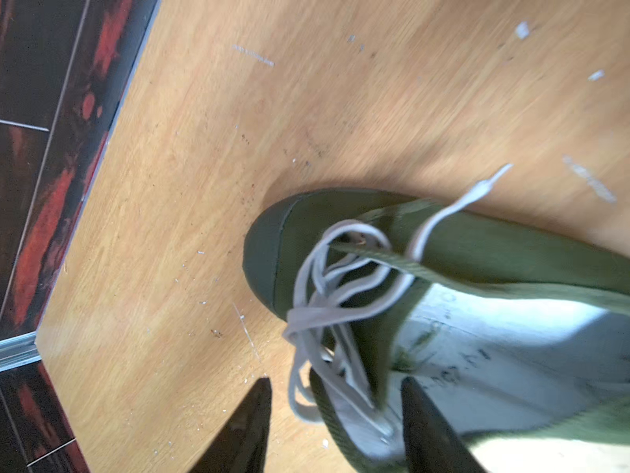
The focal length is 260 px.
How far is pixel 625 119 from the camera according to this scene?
12.3cm

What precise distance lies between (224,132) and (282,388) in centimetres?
21.8

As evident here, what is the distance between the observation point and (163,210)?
11.41 inches

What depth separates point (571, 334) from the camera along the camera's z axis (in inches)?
5.22

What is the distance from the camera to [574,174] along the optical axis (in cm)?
13.3

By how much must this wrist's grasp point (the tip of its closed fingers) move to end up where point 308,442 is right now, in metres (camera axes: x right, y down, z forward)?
(-0.010, 0.115, 0.132)

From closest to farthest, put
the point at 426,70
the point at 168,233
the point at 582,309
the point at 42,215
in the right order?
the point at 582,309 < the point at 426,70 < the point at 168,233 < the point at 42,215

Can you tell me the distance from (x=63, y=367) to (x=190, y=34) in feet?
1.645

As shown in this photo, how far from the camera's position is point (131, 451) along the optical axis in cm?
36.4

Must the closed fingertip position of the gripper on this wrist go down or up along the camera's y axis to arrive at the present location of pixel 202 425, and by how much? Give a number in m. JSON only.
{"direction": "down", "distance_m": 0.139}

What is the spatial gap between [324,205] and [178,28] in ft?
0.747

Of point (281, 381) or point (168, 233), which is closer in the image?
point (281, 381)

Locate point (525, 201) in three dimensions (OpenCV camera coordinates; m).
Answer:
(0.119, -0.019, 0.144)

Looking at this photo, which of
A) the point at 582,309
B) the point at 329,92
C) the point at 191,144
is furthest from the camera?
the point at 191,144

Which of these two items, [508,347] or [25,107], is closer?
[508,347]

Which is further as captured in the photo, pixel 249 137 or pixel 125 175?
pixel 125 175

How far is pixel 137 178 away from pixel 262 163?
175 millimetres

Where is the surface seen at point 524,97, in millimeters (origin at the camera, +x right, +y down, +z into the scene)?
(116, -72, 140)

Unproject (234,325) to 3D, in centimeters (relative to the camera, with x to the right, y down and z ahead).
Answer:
(-7.5, 7.9, 25.5)

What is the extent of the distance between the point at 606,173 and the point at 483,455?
172 millimetres

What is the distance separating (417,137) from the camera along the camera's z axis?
0.167 metres

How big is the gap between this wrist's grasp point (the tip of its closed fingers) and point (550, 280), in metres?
0.113

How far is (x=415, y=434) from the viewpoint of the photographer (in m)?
0.074

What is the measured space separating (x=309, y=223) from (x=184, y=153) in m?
0.168

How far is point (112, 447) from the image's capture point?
15.18 inches

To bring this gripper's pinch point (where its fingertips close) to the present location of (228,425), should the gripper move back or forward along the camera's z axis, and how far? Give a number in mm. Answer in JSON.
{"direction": "back", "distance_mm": 22}

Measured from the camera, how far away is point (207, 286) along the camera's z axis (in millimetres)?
267
